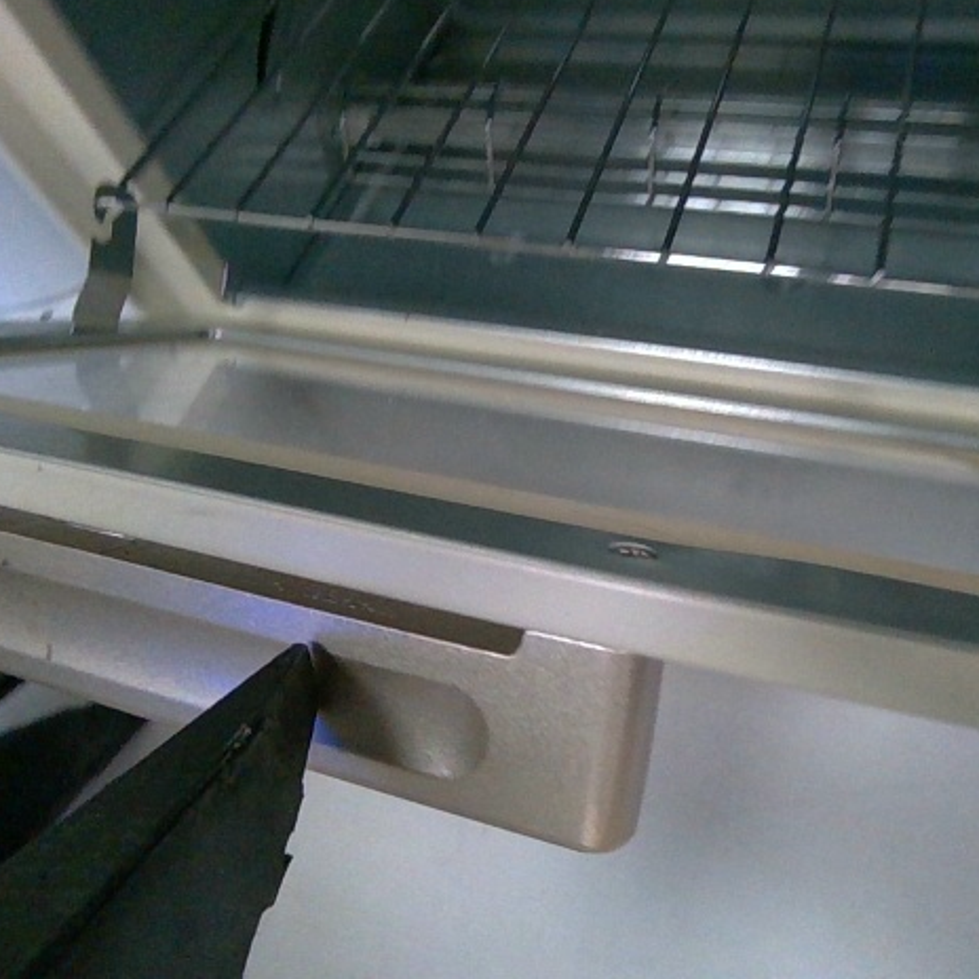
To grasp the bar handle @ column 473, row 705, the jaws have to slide left.
